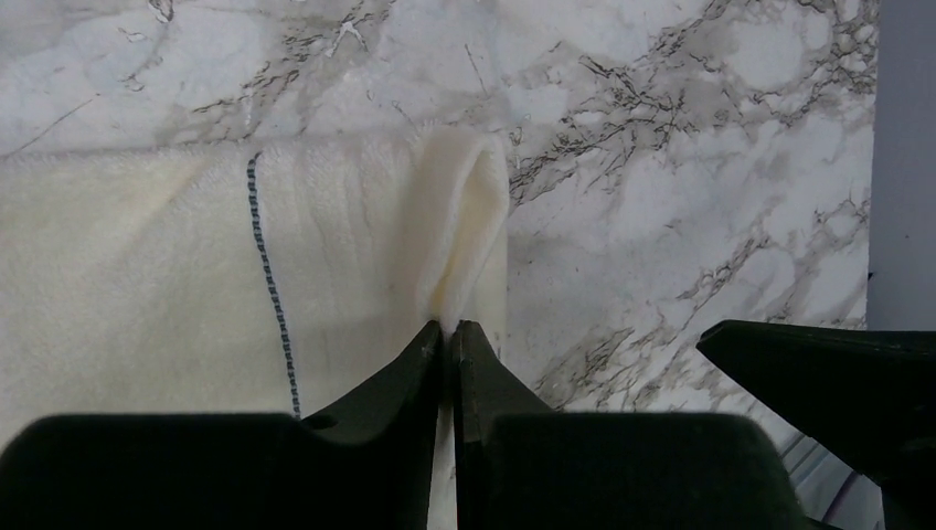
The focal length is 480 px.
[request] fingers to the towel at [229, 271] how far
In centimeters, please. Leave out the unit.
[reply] 7.8
